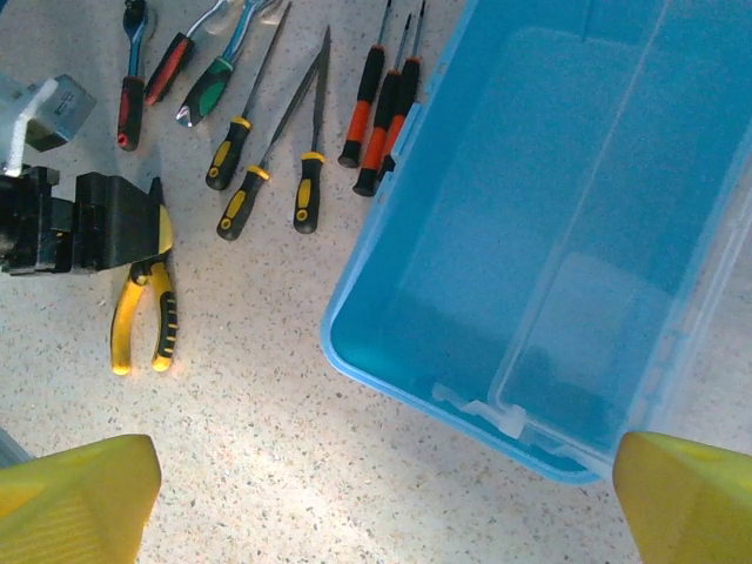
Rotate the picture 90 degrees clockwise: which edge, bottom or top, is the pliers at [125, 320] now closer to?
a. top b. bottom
a

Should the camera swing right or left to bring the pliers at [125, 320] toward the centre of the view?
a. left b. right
a

